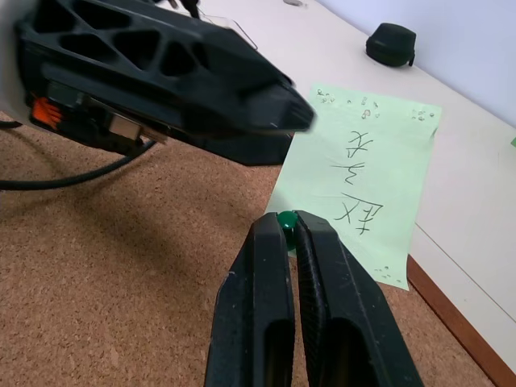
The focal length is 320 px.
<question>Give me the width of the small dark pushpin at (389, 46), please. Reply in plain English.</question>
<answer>The small dark pushpin at (389, 46) is approximately 3.7 in in width.</answer>
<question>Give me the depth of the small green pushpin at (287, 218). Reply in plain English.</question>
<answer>The small green pushpin at (287, 218) appears at a camera distance of 3.7 in.</answer>
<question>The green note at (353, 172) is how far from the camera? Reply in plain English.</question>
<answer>In camera coordinates, the green note at (353, 172) has a depth of 5.2 in.</answer>
